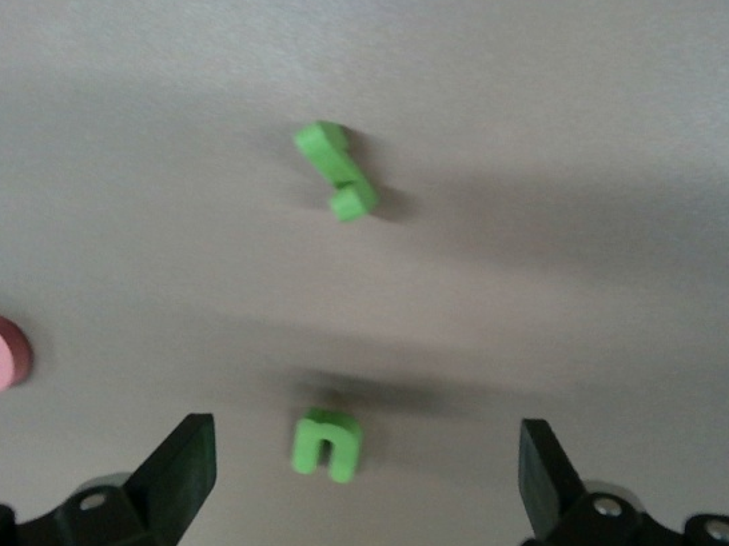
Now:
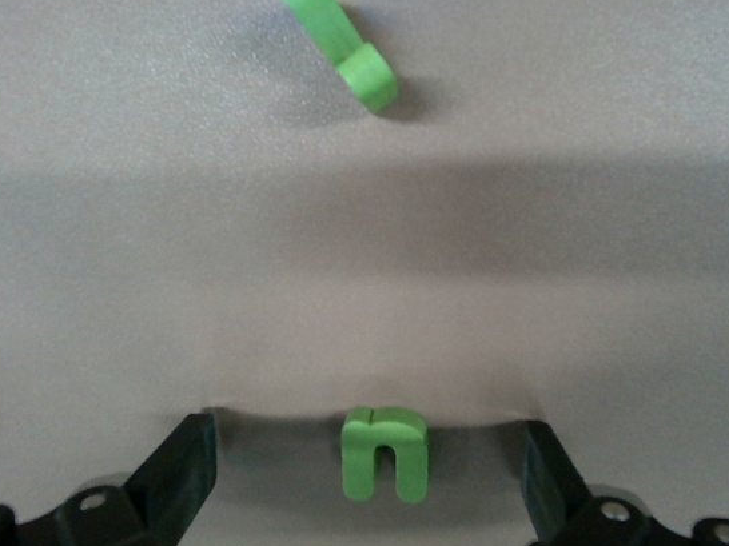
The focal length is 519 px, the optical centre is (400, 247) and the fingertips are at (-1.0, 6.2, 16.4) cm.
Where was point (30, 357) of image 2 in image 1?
[80, 326]
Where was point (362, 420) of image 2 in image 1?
[313, 419]
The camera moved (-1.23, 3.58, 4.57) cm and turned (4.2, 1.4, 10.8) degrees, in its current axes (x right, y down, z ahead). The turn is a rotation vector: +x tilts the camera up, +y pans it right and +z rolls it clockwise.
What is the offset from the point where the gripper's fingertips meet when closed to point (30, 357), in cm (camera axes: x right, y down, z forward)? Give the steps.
In image 1: (80, 326)
Lens distortion: small
With the camera's turn undone = (80, 326) rotated by (-4.2, -1.4, -10.8) degrees = (81, 429)
Shift in y = 429 - 357 = 72 px
Pixels from centre = 429 - 247 = 182 px
Depth = (focal length × move down - pixels from centre × move ahead) / shift = (519 × 3.58 - 182 × 4.57) / 72 = (1858.02 - 831.74) / 72 = 1026.28 / 72 = 14.3 cm
Right of the camera = (x - centre x) × depth / focal length = (30 - 400) × 14.3 / 519 = -10.2 cm
Down from the camera = (y - centre y) × depth / focal length = (357 - 247) × 14.3 / 519 = 3.0 cm
Offset = (right, down, depth) - fingertips = (-10.2, 3.0, 14.3) - (-1.0, 6.2, 16.4) = (-9.2, -3.2, -2.1) cm
Between the fingers? no
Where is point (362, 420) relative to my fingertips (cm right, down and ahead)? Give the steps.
In image 1: (313, 419)
Lens distortion: small
With the camera's turn undone = (313, 419) rotated by (-4.2, -1.4, -10.8) degrees = (336, 478)
Shift in y = 478 - 420 = 58 px
Pixels from centre = 478 - 247 = 231 px
Depth = (focal length × move down - pixels from centre × move ahead) / shift = (519 × 3.58 - 231 × 4.57) / 58 = (1858.02 - 1055.67) / 58 = 802.35 / 58 = 13.8 cm
Right of the camera = (x - centre x) × depth / focal length = (362 - 400) × 13.8 / 519 = -1.0 cm
Down from the camera = (y - centre y) × depth / focal length = (420 - 247) × 13.8 / 519 = 4.6 cm
Offset = (right, down, depth) - fingertips = (-1.0, 4.6, 13.8) - (-1.0, 6.2, 16.4) = (0.0, -1.6, -2.6) cm
Between the fingers? no
